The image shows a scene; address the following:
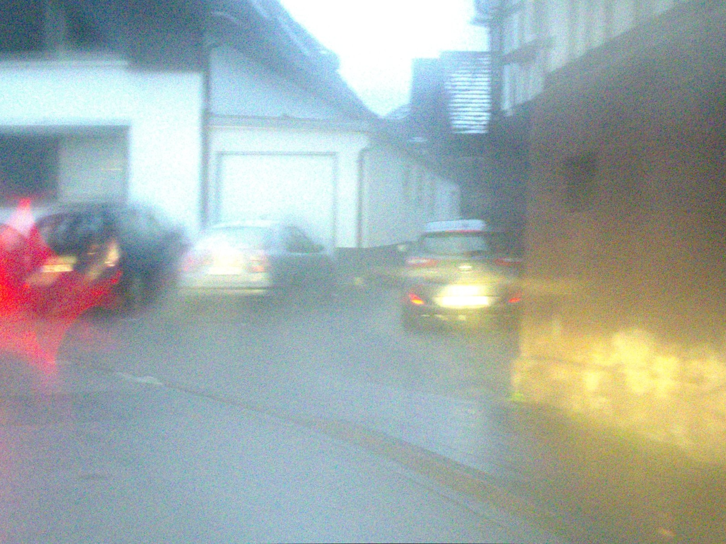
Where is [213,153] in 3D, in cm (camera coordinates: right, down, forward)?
(-279, -219, 2889)

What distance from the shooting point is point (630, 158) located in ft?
36.2

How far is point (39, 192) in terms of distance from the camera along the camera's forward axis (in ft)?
97.1

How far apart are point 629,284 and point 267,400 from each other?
4129 mm

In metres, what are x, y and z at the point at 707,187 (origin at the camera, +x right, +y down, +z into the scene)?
(2.12, -0.52, 9.56)

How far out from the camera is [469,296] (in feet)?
67.8

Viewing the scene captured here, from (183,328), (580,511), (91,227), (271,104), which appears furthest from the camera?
(271,104)

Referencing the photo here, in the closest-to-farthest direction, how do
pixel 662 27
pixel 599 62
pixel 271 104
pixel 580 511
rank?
pixel 580 511, pixel 662 27, pixel 599 62, pixel 271 104

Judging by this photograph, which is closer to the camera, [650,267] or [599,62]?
[650,267]

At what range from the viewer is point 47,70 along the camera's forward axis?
29570 mm

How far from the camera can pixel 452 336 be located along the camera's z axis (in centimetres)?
2082

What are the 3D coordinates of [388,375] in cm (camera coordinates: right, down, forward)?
(26, 104, 1578)

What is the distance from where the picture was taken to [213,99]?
2887 cm

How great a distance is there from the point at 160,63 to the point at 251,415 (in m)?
17.2

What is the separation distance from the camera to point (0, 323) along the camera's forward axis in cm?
1505

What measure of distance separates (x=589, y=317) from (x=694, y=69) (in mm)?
2780

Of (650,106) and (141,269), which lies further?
(141,269)

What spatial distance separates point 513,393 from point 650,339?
354 centimetres

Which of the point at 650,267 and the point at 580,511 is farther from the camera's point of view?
the point at 650,267

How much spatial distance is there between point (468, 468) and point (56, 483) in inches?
100

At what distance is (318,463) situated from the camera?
408 inches

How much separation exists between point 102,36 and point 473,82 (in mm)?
45657

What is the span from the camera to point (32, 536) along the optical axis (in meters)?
7.92
